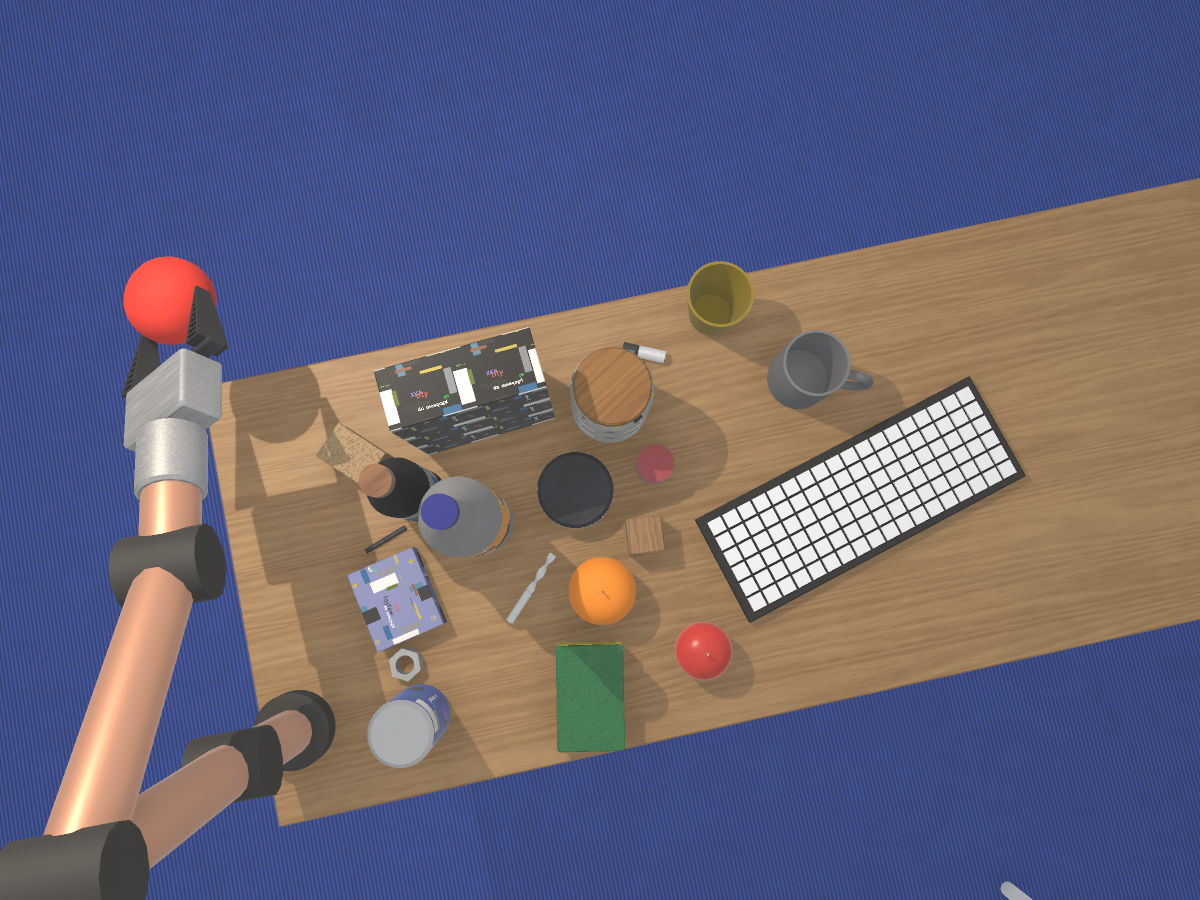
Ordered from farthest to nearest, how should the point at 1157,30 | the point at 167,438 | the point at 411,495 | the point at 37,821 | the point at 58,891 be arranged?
the point at 1157,30 > the point at 37,821 > the point at 411,495 > the point at 167,438 > the point at 58,891

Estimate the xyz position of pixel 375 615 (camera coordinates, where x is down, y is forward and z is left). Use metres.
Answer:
(0.182, 1.045, 0.246)

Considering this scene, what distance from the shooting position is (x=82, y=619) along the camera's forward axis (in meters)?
1.971

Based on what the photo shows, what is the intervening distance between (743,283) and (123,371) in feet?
5.020

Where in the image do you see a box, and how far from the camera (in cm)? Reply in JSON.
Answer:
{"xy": [350, 452], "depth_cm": 104.6}

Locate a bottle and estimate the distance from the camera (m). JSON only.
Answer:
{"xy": [464, 518], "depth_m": 0.833}

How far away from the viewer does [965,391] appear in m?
1.090

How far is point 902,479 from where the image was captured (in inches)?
42.44

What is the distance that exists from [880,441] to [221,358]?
148.5 cm

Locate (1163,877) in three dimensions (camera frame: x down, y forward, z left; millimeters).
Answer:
(871, 1941, -1149)

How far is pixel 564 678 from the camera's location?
3.375 feet

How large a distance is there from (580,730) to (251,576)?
408mm

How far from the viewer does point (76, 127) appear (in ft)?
6.833

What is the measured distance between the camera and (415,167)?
2.082 metres

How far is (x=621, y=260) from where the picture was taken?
81.29 inches

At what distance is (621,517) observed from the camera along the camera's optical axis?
1087mm

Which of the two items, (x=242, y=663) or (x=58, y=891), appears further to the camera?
(x=242, y=663)

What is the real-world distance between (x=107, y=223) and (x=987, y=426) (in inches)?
73.01

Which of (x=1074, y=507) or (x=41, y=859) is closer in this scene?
(x=41, y=859)
